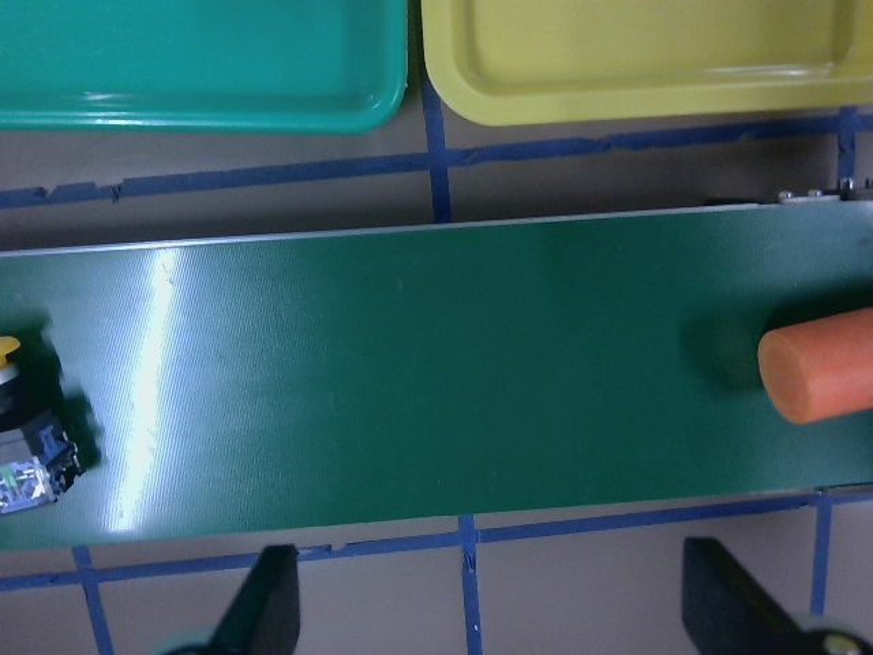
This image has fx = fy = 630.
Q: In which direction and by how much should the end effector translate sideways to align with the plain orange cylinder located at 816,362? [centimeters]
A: Probably 15.6 cm right.
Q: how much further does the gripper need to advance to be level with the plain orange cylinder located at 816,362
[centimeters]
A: 12.7 cm along the approach axis.
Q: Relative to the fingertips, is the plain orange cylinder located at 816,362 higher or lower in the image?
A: The plain orange cylinder located at 816,362 is higher in the image.
